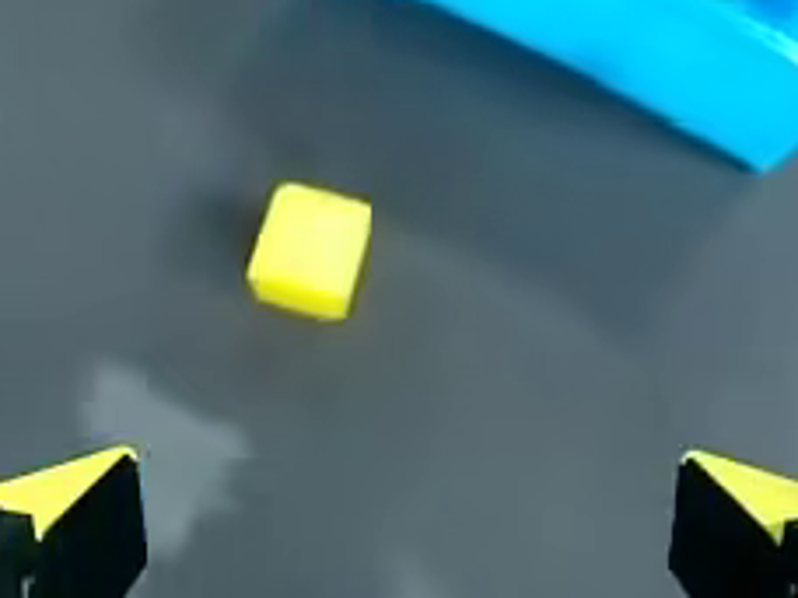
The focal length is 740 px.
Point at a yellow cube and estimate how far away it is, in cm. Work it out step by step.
Location: (306, 246)
Edges: (256, 238), (361, 265)
Apparent span = sqrt((361 - 256)^2 + (265 - 238)^2) = 108 px
Real span: about 3.3 cm
Distance from the camera = focal length * real span / apparent span = 740 * 3.3 / 108 = 22.6 cm
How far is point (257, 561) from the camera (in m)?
0.21
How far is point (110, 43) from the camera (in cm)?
28.4
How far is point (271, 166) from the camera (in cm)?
26.7
